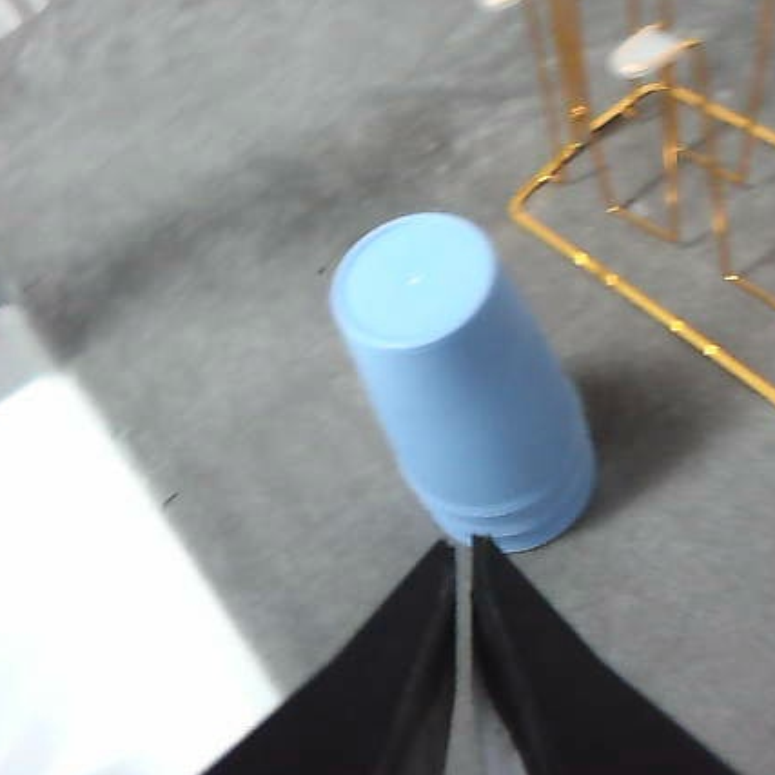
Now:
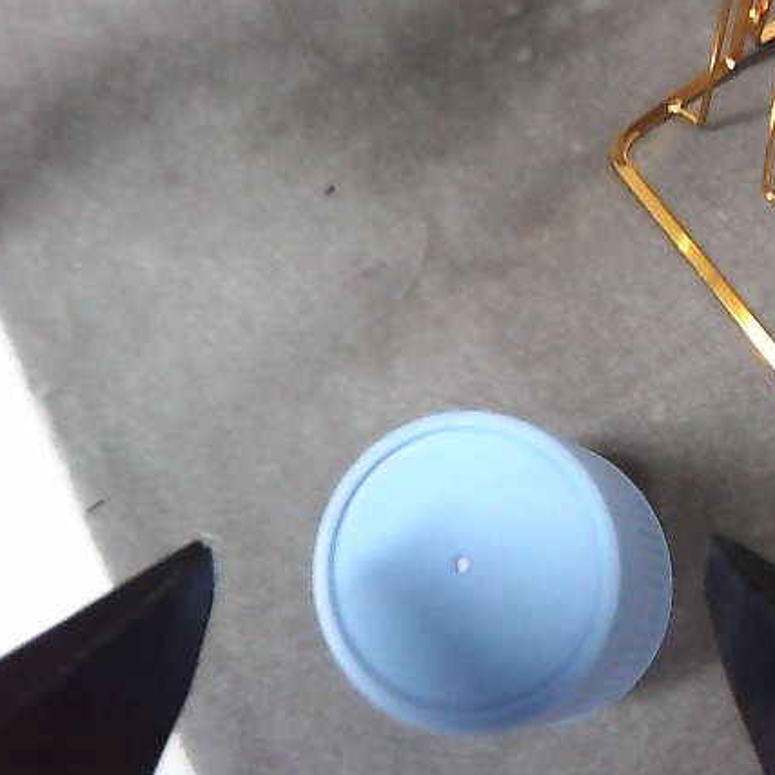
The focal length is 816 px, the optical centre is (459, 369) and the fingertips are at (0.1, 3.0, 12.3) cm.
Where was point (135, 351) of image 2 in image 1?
[191, 395]
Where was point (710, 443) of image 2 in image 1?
[607, 360]
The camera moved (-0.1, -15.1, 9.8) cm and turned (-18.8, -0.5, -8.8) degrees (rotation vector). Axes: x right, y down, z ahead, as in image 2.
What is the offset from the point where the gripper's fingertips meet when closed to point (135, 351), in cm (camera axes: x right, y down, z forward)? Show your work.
Same point in image 1: (191, 395)
Lens distortion: small
Corrected for the turn = (191, 395) rotated by (18.8, 0.5, 8.8) degrees = (205, 77)
Disparity in y = 77 − 351 = -274 px
Pixels from centre = 77 − 369 = -292 px
Depth = (focal length × move down − pixels from centre × move ahead) ÷ disparity = (816 × (-15.1) − (-292) × 9.8) ÷ (-274) = (-12321.6 − (-2861.6)) ÷ (-274) = -9460 ÷ (-274) = 34.5 cm
Right of the camera = (x − centre x) × depth ÷ focal length = (135 − 459) × 34.5 ÷ 816 = -13.7 cm
Down from the camera = (y − centre y) × depth ÷ focal length = (351 − 369) × 34.5 ÷ 816 = -0.8 cm
Offset = (right, down, depth) − fingertips = (-13.7, -0.8, 34.5) − (0.1, 3.0, 12.3) = (-13.8, -3.8, 22.2) cm
If I closed now, would that point be between the fingertips? no
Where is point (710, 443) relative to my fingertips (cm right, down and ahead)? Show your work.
Same point in image 1: (607, 360)
Lens distortion: small
Corrected for the turn = (607, 360) rotated by (18.8, 0.5, 8.8) degrees = (644, 108)
Disparity in y = 108 − 443 = -335 px
Pixels from centre = 108 − 369 = -261 px
Depth = (focal length × move down − pixels from centre × move ahead) ÷ disparity = (816 × (-15.1) − (-261) × 9.8) ÷ (-335) = (-12321.6 − (-2557.8)) ÷ (-335) = -9763.8 ÷ (-335) = 29.1 cm
Right of the camera = (x − centre x) × depth ÷ focal length = (710 − 459) × 29.1 ÷ 816 = 9.0 cm
Down from the camera = (y − centre y) × depth ÷ focal length = (443 − 369) × 29.1 ÷ 816 = 2.6 cm
Offset = (right, down, depth) − fingertips = (9.0, 2.6, 29.1) − (0.1, 3.0, 12.3) = (8.9, -0.4, 16.8) cm
If I closed now, would that point be between the fingertips? no
